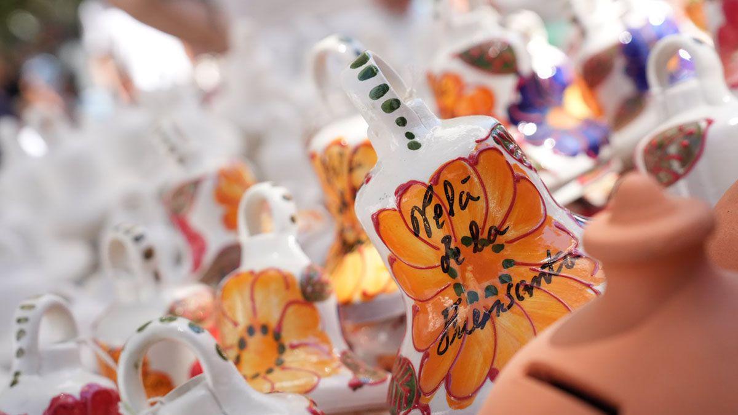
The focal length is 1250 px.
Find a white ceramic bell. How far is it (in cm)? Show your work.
Pixel: (288, 316)
Endpoints: (242, 198), (333, 411)
Size in the image = √((333 − 242)² + (411 − 198)²) = 232 px
Real size ≈ 9.5 cm
Depth = focal length × real size ÷ size in the image = 1250 × 9.5 ÷ 232 = 51.2 cm
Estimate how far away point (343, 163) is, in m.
0.544
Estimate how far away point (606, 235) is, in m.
0.299
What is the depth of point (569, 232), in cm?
40.9
